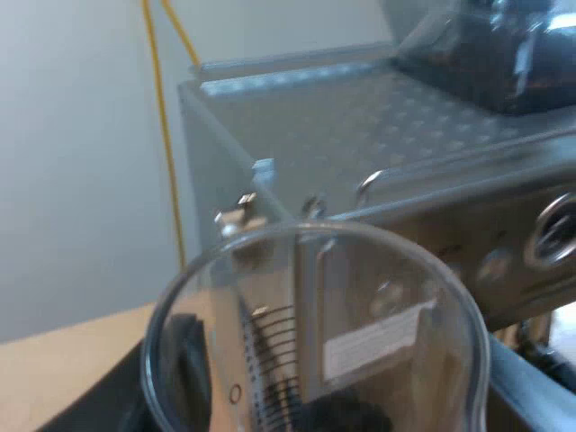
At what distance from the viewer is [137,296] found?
1.165 m

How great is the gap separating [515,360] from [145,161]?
101.9 cm

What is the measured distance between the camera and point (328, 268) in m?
0.115

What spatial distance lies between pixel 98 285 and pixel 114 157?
27.6 centimetres

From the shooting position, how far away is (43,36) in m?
0.907

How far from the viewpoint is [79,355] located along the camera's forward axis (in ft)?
2.060

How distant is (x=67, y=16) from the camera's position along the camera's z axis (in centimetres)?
91.2

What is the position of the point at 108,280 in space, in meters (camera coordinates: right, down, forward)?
(-0.381, 0.104, 1.121)

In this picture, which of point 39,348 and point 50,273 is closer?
point 39,348

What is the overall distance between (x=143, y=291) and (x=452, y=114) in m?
0.954

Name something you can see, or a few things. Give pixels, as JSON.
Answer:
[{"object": "measuring glass", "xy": [315, 342]}]

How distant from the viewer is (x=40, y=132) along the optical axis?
953mm

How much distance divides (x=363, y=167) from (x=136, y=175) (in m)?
0.854

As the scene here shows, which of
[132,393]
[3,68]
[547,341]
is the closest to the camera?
[132,393]

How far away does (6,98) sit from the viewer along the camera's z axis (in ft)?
2.993

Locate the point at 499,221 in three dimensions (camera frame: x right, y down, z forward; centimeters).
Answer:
(9.9, -0.4, 26.5)

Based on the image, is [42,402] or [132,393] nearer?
[132,393]

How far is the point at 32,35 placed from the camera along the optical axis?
90.3 cm
